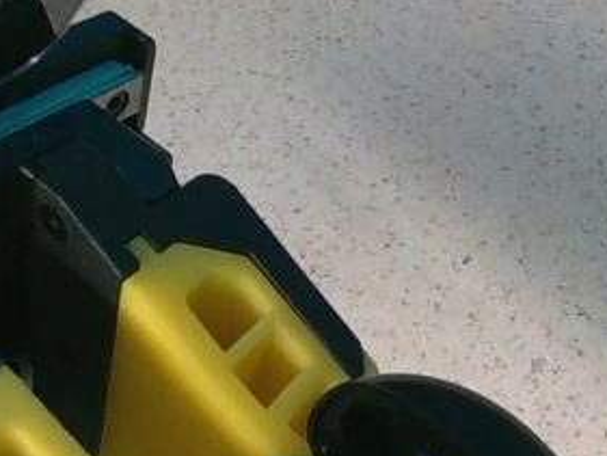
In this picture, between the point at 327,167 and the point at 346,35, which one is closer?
the point at 327,167

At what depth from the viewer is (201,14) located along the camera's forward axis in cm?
53.7

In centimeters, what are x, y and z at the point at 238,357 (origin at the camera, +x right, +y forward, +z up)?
(-0.9, 12.1, -1.8)

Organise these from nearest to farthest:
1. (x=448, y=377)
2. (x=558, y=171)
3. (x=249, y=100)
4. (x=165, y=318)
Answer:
(x=165, y=318) → (x=448, y=377) → (x=558, y=171) → (x=249, y=100)

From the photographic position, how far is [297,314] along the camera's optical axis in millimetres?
129

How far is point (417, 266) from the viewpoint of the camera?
42.1 cm

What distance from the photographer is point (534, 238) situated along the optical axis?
1.351 ft

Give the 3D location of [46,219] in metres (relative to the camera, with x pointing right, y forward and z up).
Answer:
(-0.036, 0.124, 0.001)

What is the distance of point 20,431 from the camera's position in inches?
3.96

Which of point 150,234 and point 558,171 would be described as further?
point 558,171

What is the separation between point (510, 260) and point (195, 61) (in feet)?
0.756

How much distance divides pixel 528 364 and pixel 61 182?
304 mm

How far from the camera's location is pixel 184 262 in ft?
0.403

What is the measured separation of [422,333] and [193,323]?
0.296m

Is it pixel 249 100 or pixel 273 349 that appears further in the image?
pixel 249 100

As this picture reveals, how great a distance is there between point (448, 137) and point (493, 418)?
355mm

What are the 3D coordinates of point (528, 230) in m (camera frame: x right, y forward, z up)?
(0.113, 0.415, -0.001)

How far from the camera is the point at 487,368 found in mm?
388

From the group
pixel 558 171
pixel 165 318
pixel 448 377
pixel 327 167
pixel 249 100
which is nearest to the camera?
pixel 165 318

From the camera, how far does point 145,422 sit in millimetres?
130

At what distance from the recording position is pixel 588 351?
37.9 cm

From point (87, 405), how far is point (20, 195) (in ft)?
0.121

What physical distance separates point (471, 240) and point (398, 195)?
4.8 centimetres
